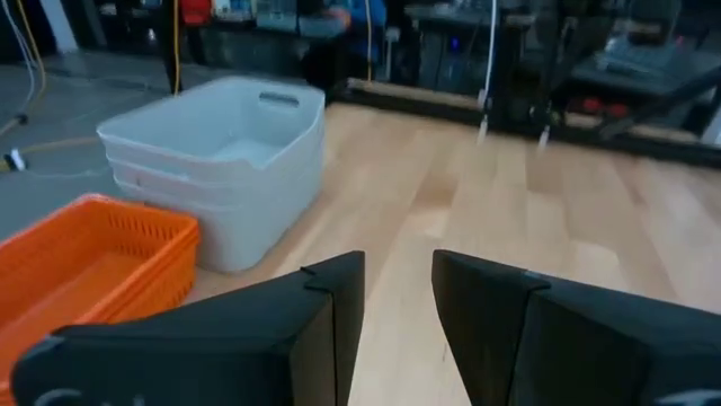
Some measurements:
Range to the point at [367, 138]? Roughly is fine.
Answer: In this image, the depth of the point at [367, 138] is roughly 64 cm.
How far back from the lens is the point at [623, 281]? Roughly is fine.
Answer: Judging by eye, the point at [623, 281] is 39 cm from the camera.
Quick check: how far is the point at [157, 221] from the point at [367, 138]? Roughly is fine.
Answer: The distance of the point at [157, 221] from the point at [367, 138] is about 40 cm.
